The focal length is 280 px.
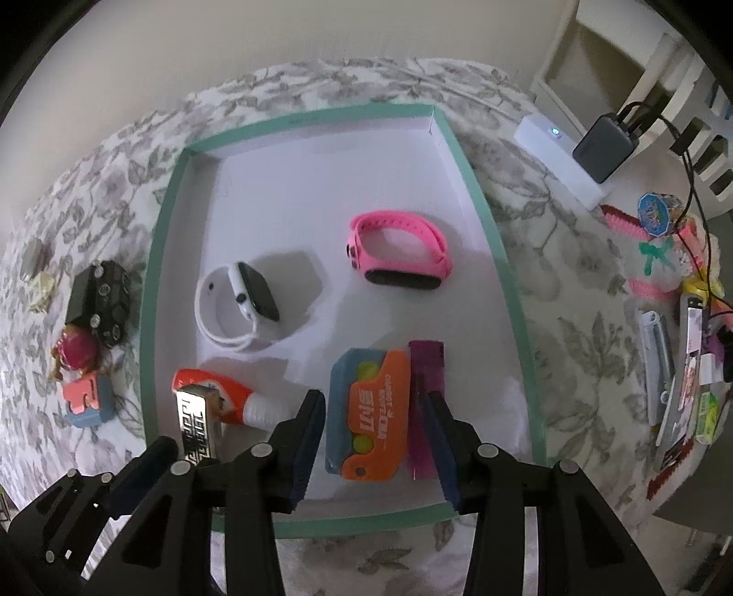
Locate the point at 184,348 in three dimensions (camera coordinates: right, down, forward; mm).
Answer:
(-126, 17, 160)

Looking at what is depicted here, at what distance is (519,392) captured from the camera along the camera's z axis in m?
0.154

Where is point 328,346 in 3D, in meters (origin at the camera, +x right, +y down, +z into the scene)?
(-0.025, 0.014, 0.162)

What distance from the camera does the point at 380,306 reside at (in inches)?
6.62

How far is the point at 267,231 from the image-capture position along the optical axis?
181 millimetres

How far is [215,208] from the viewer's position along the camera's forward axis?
0.187 meters

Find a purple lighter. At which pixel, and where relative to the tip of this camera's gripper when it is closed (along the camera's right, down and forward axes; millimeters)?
(426, 362), offset (29, -15, 21)

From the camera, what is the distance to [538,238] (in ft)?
0.618

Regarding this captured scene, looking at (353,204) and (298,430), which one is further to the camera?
(353,204)

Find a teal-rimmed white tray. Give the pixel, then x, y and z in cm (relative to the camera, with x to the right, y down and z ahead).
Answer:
(151,284), at (-14.9, -2.6, 14.7)

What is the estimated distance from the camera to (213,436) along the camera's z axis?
0.123 m

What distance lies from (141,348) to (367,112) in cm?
24.6

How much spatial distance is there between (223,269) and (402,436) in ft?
0.457

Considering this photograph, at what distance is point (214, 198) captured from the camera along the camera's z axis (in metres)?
0.189

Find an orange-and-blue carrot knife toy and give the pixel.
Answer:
(371,413)

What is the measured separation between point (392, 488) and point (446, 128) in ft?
0.853

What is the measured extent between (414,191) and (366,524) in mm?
217

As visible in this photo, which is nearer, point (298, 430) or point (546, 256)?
point (298, 430)

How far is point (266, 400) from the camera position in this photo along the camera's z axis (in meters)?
0.140

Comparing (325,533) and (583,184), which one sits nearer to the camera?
(325,533)

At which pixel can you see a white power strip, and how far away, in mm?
(564, 170), 198 mm
